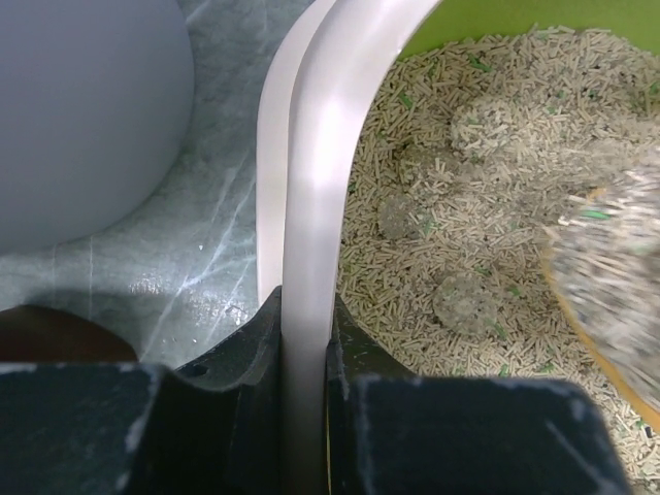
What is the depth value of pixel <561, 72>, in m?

The depth of pixel <561, 72> is 0.22 meters.

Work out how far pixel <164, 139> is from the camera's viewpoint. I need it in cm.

The distance between the lens and pixel <164, 139> is 23 centimeters.

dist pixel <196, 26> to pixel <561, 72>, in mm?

From pixel <196, 26> to pixel <561, 72> it is 209 millimeters.

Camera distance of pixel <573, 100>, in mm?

Looking through the camera, pixel <573, 100> is about 225 millimeters away.

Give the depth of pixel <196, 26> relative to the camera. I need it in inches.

From the viewpoint of this photo, pixel <196, 26> is 9 inches away.

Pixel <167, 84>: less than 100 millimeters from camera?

nope

